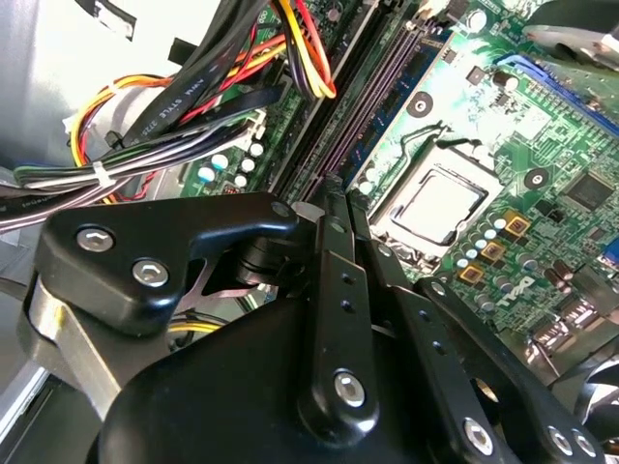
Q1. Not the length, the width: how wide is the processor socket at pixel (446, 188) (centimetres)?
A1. 5.5 cm.

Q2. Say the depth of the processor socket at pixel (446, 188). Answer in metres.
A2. 0.190 m.

